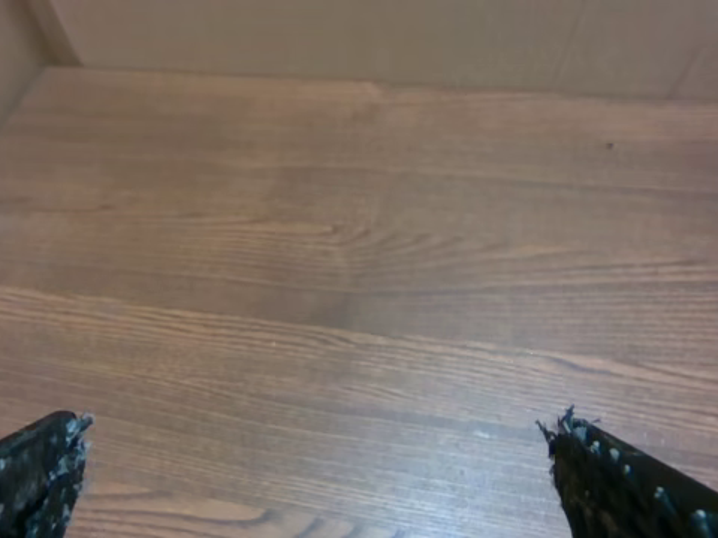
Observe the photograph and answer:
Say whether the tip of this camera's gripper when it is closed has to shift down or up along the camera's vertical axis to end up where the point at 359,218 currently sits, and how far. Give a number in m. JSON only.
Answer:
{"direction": "up", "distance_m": 0.089}

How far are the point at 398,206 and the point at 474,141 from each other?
0.469ft

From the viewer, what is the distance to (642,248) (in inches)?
20.23

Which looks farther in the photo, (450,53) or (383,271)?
(450,53)

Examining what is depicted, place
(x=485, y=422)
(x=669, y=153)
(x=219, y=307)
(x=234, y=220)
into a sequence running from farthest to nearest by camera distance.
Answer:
(x=669, y=153) > (x=234, y=220) > (x=219, y=307) > (x=485, y=422)

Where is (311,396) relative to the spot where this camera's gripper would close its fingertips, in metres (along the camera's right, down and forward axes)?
(-0.034, 0.078, 0.327)

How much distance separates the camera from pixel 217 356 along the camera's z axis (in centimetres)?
44.1

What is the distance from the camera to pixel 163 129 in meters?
0.615

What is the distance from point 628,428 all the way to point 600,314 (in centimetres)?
10.6

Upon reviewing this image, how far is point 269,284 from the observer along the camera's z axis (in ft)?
1.590

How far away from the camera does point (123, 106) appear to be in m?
0.641

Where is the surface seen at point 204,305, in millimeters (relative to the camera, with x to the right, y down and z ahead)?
(-153, 36, 470)

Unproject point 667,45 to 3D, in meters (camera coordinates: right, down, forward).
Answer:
(0.362, -0.263, 0.593)

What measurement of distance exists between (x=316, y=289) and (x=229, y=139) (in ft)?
0.826

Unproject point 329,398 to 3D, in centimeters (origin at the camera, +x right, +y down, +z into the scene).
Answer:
(-2.6, 11.2, 42.1)

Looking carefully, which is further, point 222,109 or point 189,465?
point 222,109

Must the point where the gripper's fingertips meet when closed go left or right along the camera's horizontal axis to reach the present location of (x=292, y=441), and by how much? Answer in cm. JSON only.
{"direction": "left", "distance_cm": 4.8}

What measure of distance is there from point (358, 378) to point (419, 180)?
0.819ft

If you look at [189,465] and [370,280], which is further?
[370,280]

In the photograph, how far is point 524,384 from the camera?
432 millimetres

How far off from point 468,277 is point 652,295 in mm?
174

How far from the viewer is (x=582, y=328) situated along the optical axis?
0.463m

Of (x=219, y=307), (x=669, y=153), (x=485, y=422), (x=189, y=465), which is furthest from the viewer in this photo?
(x=669, y=153)

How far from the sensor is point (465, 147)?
59.5 cm

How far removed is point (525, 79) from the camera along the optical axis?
0.645 meters

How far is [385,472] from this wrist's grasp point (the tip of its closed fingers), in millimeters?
322

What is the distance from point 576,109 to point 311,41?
1.152ft
